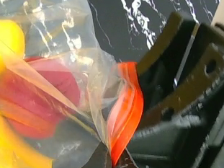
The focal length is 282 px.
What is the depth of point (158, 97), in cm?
19.7
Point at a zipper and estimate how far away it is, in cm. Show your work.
Position in the image: (129, 105)
Edge pixels: (110, 112), (140, 118)
Span in pixels = sqrt((140 - 110)**2 + (118 - 112)**2) = 31 px
Real span ~ 1.4 cm
Distance = focal length * real span / span in pixels = 282 * 1.4 / 31 = 12.7 cm
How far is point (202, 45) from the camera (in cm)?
16.9
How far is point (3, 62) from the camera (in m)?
0.25
